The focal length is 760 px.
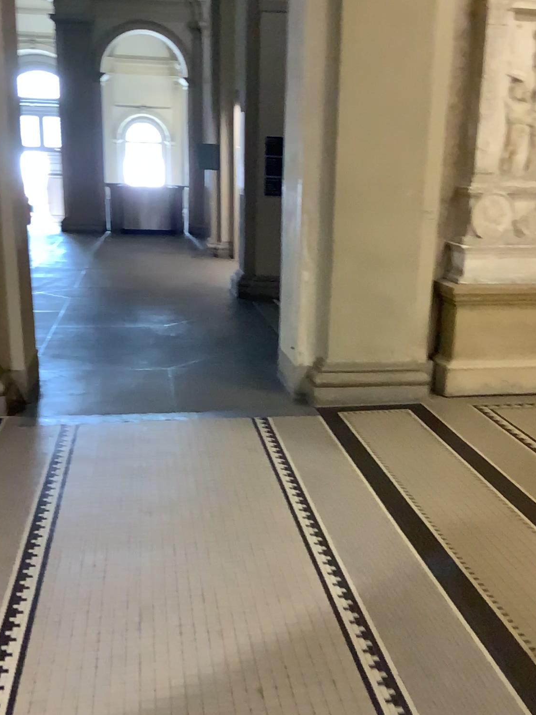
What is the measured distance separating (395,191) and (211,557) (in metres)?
2.70

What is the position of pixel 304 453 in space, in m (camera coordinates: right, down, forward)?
(0.20, 0.52, 4.14)

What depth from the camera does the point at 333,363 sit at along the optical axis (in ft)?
16.3

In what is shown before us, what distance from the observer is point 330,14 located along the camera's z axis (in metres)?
4.57

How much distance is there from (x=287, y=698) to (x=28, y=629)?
0.91 metres

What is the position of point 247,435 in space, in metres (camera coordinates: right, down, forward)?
(-0.12, 0.45, 4.37)

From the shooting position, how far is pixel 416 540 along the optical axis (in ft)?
10.5

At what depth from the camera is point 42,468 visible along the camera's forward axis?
12.7 feet

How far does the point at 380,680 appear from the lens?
2.30 m

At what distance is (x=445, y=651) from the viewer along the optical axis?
2.45 meters

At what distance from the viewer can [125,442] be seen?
4.21 metres

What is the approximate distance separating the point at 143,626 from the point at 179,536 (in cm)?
64

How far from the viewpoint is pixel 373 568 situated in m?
2.97

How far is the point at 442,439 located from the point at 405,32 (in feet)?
7.83

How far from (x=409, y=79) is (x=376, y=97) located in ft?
0.71

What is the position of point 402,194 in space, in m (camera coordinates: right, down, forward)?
(0.84, -1.01, 4.74)

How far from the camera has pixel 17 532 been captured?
319cm
